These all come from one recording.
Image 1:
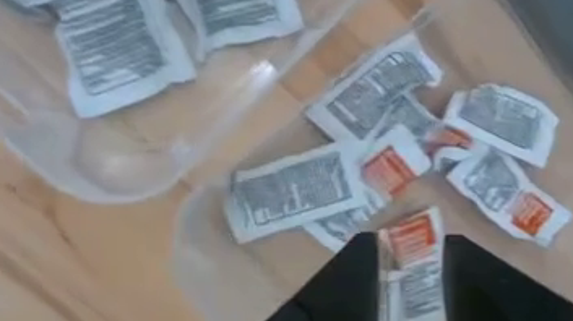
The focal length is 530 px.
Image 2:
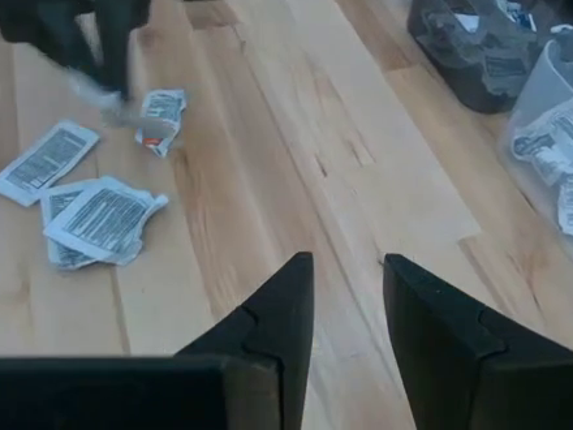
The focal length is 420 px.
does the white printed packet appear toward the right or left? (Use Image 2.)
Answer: left
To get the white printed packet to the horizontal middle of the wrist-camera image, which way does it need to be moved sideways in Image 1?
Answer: left
